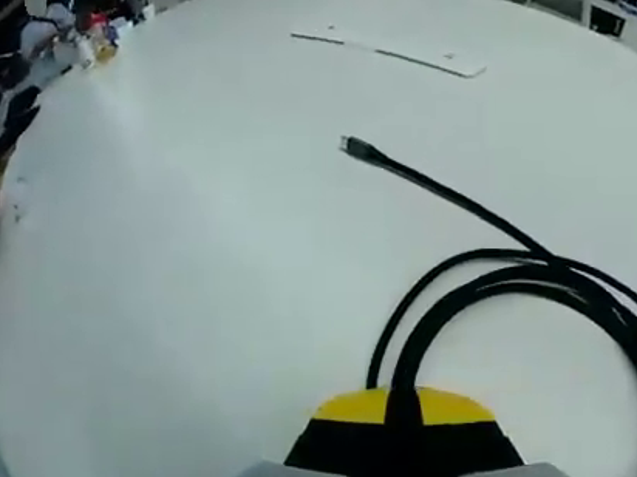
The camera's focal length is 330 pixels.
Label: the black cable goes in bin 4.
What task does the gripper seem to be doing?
It seems to be handling a black cable over a white surface.
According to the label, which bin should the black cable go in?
Bin 4
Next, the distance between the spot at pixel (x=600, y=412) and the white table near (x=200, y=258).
22.8 cm
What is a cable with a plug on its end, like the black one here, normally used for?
Carrying power or data
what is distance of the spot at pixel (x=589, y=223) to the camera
15.1 cm
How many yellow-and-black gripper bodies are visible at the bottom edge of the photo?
There is one.
